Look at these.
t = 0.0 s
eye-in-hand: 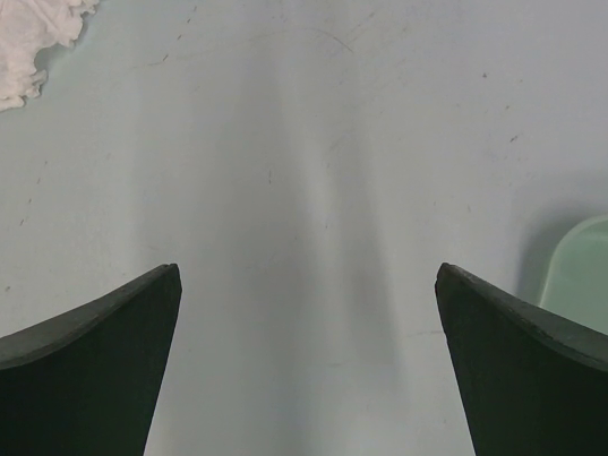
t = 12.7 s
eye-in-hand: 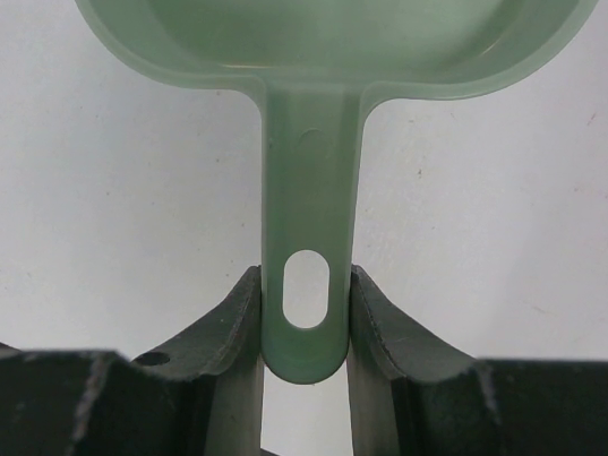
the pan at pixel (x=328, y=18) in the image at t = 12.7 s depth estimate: 0.135 m.
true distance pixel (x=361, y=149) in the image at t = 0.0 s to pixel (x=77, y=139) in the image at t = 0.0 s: 0.204 m.
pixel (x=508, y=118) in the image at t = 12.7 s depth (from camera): 0.274 m.
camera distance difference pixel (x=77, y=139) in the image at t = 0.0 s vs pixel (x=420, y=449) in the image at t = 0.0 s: 0.072 m.
